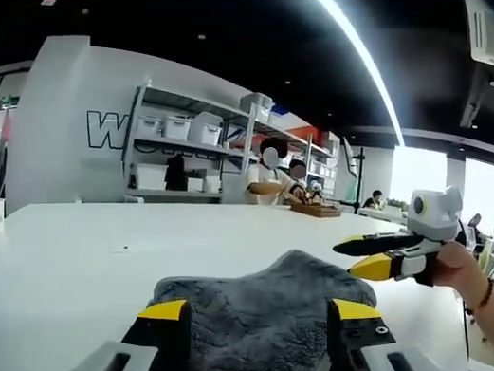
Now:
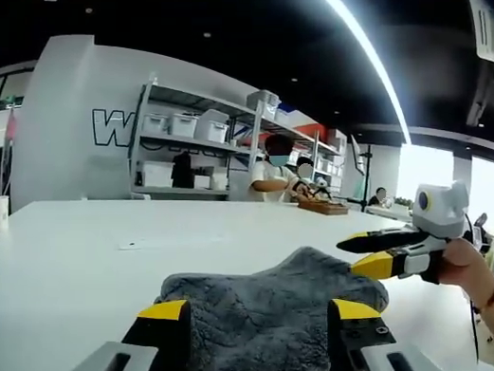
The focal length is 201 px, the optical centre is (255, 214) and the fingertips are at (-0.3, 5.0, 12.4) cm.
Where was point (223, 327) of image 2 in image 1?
[213, 328]
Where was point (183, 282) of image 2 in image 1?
[175, 284]
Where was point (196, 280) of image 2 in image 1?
[188, 283]
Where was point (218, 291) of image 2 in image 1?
[209, 294]
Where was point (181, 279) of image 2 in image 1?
[173, 282]
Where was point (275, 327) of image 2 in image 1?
[263, 328]
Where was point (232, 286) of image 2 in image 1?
[223, 288]
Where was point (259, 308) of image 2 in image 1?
[248, 310]
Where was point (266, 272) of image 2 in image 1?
[256, 275]
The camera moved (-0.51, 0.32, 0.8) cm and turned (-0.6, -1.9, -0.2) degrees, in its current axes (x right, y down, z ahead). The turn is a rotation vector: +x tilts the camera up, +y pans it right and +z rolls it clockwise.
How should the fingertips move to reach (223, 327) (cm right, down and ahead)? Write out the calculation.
Match in image 1: (213, 328)
Lens distortion: too large to triangulate
Depth by eye ≈ 13.6 cm
Right of the camera ≈ -2.5 cm
Down from the camera ≈ 8.8 cm
From the fingertips = (right, down, depth) − fingertips = (-2.5, 8.8, 13.6) − (-0.3, 5.0, 12.4) = (-2.2, 3.8, 1.2) cm
Would closing now pinch that exact spot? no
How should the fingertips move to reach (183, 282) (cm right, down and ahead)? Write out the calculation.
Match in image 1: (175, 284)
Lens distortion: too large to triangulate
Depth by eye ≈ 17.9 cm
Right of the camera ≈ -7.0 cm
Down from the camera ≈ 6.6 cm
From the fingertips = (right, down, depth) − fingertips = (-7.0, 6.6, 17.9) − (-0.3, 5.0, 12.4) = (-6.7, 1.6, 5.5) cm
Would closing now pinch that exact spot? no
